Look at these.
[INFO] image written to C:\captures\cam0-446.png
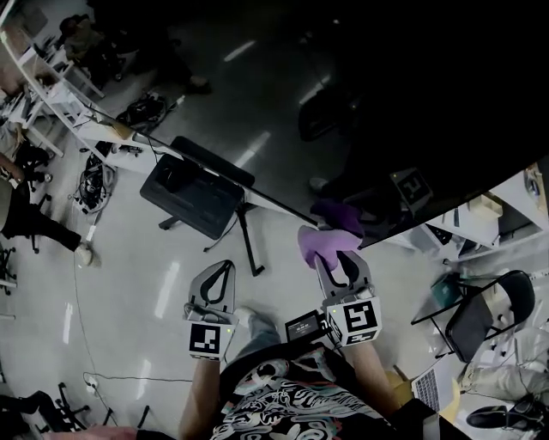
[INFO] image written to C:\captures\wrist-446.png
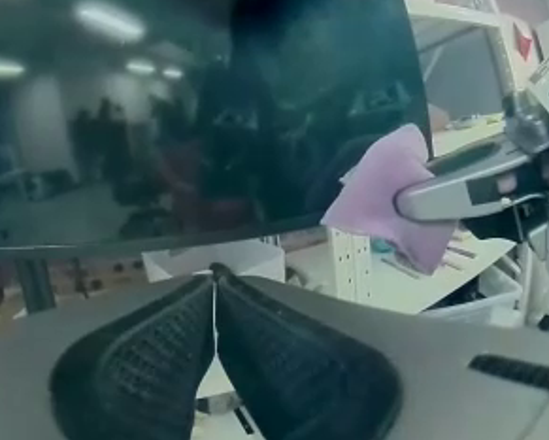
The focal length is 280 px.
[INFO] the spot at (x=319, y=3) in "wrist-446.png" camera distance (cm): 25.3
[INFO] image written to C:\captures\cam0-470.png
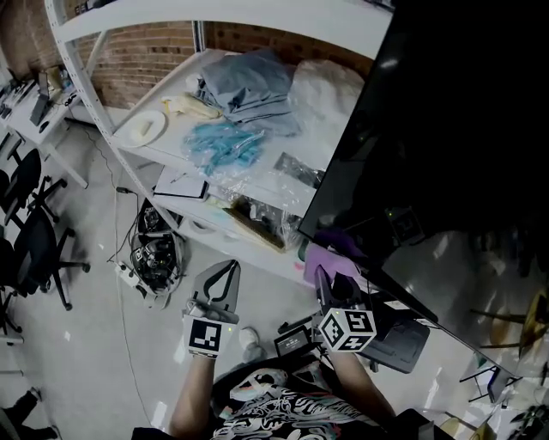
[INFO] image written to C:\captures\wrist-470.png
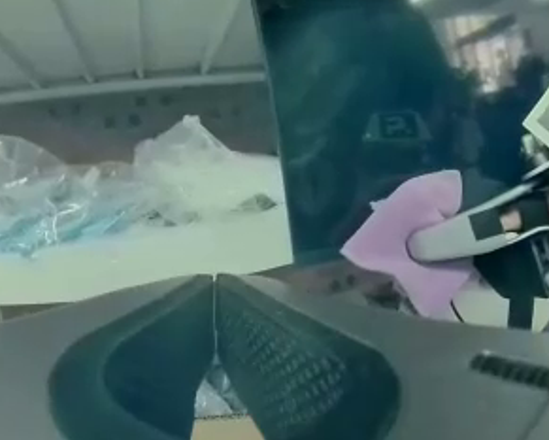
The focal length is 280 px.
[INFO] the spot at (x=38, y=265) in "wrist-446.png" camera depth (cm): 42.2
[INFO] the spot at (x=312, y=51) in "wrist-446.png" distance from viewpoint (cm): 27.1
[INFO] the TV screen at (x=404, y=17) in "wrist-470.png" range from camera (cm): 24.6
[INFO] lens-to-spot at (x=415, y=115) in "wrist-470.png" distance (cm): 27.8
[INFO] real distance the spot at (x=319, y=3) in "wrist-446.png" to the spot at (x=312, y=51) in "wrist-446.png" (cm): 5.9
